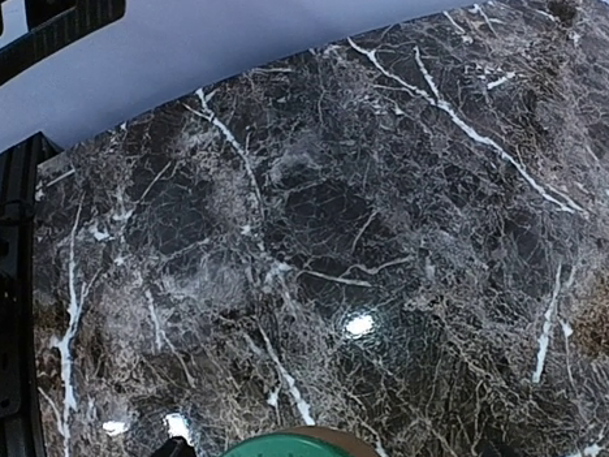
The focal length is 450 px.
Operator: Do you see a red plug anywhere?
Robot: No
Operator: From the camera, how far is the white-veined dark marble worktop near (359, 224) in m? Just the number.
Robot: 0.309
Operator: Between the surface at (232, 453) and the surface at (173, 20), which is at greater depth?
Robot: surface at (173, 20)
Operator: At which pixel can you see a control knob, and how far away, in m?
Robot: Control knob not visible
Operator: Which has the larger distance to the camera, the surface at (251, 400) or the surface at (83, 267)?
Robot: surface at (83, 267)
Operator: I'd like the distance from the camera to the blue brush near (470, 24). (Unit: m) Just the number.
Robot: Blue brush not visible
